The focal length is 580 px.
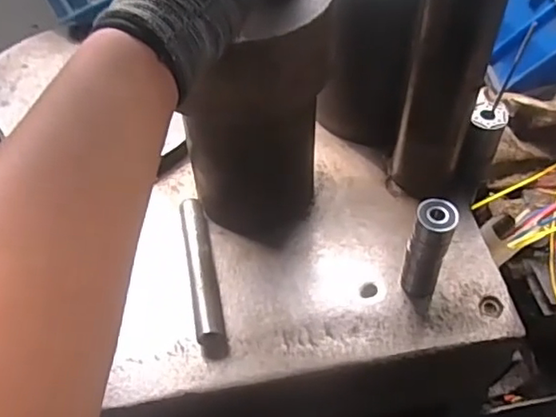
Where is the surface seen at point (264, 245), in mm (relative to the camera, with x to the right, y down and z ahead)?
(-12, 34, 533)

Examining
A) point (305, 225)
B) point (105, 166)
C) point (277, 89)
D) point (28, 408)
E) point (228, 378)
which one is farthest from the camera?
point (305, 225)

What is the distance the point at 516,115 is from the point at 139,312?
524mm

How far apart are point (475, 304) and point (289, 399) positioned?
1.397ft

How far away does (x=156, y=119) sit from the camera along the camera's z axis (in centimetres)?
29.4

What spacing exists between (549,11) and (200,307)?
0.56 metres

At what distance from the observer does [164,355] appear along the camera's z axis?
1.552ft

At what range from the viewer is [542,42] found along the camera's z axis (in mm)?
711

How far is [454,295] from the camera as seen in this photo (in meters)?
0.49

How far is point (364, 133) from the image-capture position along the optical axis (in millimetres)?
604

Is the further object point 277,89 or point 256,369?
point 256,369

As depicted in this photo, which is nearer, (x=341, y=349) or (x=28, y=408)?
(x=28, y=408)

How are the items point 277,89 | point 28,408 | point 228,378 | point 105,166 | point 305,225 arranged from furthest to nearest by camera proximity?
1. point 305,225
2. point 228,378
3. point 277,89
4. point 105,166
5. point 28,408

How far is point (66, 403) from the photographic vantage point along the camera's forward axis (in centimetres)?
20.7

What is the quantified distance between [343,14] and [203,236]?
0.25 m

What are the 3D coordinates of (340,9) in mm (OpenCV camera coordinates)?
(60, -190, 556)

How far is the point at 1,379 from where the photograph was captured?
0.623 ft

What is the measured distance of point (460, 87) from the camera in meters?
0.47

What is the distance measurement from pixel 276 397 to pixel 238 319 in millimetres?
397

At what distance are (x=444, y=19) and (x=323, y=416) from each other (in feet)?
1.96

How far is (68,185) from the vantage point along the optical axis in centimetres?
23.6

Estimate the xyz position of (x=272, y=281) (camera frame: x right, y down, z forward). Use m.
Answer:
(-0.004, 0.064, 0.509)

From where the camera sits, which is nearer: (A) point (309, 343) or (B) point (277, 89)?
(B) point (277, 89)
